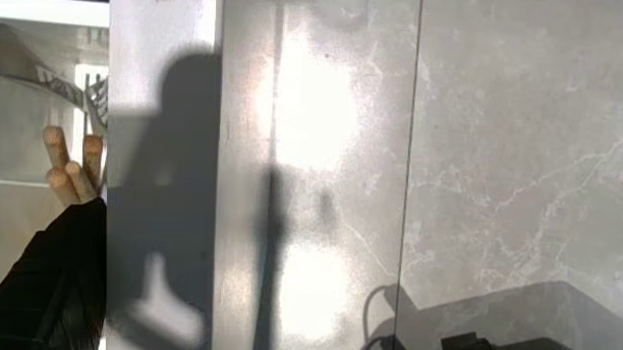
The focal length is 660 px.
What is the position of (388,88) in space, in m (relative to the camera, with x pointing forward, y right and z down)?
(0.827, 0.094, -0.104)

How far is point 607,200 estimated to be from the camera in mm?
852

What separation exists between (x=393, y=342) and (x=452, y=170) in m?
0.244

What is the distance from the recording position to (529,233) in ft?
2.784

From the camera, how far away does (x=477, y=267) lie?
84.8cm

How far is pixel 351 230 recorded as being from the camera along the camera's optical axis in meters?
0.847

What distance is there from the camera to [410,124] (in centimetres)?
83.1

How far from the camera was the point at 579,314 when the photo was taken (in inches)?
34.56

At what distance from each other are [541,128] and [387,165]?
196 mm

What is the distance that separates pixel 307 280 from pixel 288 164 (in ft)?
0.493

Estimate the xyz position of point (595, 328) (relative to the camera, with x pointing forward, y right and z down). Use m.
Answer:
(0.887, 0.391, 0.211)

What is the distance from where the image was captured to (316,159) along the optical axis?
0.836 meters

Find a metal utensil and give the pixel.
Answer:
(33,63)

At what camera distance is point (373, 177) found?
839mm

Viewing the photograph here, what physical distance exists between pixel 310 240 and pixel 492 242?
0.765 ft
